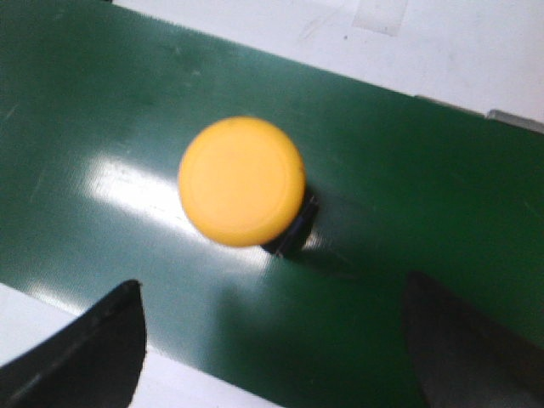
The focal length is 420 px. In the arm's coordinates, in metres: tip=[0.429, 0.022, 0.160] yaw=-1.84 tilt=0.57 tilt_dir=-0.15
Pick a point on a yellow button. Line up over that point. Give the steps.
Yellow button: pixel (242, 178)
Spot straight below the gripper: (292, 298)
Error right in the image ≈ -0.008 m
Error up in the image ≈ 0.034 m
Image right, in the arm's axes = (cos(yaw), sin(yaw)) = (cos(-1.84), sin(-1.84)) = (-0.266, -0.964)
Image up, in the arm's axes = (-sin(yaw), cos(yaw)) = (0.964, -0.266)
Move = error right × image right + error up × image up = -0.008 × (-0.266, -0.964) + 0.034 × (0.964, -0.266) = (0.035, -0.001) m
Goal = tip + move = (0.429, 0.022) + (0.035, -0.001) = (0.464, 0.021) m
Length of the move = √(0.035² + (-0.001)²) = 0.035 m
Lined up before the move (within 0.02 m)? 0.035 ≥ 0.02, so no
